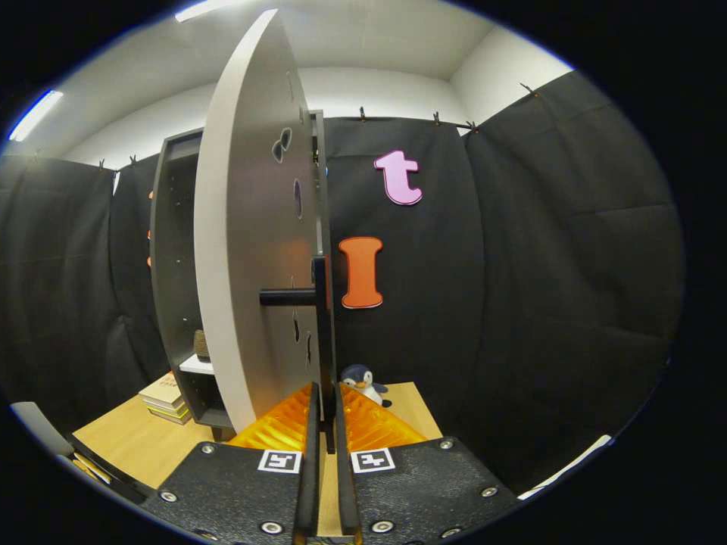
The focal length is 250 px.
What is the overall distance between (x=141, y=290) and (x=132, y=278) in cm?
8.6

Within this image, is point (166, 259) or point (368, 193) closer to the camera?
point (166, 259)

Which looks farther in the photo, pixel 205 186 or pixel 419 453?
pixel 205 186

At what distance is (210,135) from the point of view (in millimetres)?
83

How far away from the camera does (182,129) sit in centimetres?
85.9

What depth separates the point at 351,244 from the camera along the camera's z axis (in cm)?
87.2

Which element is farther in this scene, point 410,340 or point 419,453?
point 410,340

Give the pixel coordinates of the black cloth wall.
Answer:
(550,303)

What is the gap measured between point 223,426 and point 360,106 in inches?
57.06

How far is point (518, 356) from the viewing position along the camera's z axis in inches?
32.43

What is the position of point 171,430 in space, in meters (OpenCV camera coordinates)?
(-0.527, 0.529, 0.402)

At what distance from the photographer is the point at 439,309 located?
0.919 m

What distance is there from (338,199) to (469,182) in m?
0.559

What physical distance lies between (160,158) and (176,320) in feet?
1.416

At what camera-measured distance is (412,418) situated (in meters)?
0.615

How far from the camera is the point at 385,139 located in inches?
34.98

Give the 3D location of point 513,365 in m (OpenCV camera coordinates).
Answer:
(0.650, 0.428, 0.834)

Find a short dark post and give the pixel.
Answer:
[286, 297]

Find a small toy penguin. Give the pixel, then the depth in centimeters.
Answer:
(361,381), 59.5 centimeters

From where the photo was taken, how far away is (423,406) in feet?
2.237

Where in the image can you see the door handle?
[322, 333]

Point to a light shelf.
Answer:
[196,365]
